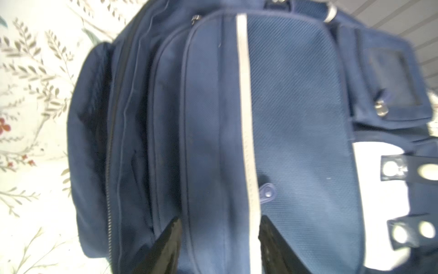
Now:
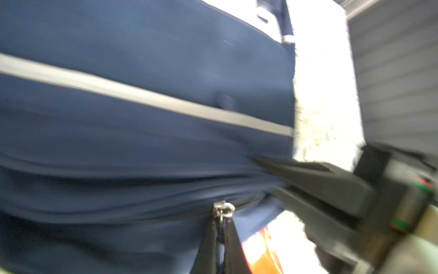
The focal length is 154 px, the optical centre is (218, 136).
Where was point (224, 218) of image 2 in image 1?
moved
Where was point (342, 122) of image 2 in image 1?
out of view
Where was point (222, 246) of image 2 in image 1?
moved
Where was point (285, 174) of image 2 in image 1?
moved
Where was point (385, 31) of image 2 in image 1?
out of view
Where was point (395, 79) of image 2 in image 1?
out of view
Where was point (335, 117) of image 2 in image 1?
out of view
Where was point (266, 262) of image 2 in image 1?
out of view
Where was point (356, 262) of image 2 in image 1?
out of view
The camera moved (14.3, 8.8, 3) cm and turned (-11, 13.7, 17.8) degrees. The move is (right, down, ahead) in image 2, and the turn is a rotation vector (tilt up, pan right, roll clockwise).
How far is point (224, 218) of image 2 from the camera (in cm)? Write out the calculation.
In image 1: it moved, so can't triangulate
Estimated depth ≈ 8.9 cm
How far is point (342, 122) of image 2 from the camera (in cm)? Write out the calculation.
In image 1: out of view, so can't triangulate
Estimated depth ≈ 44.7 cm
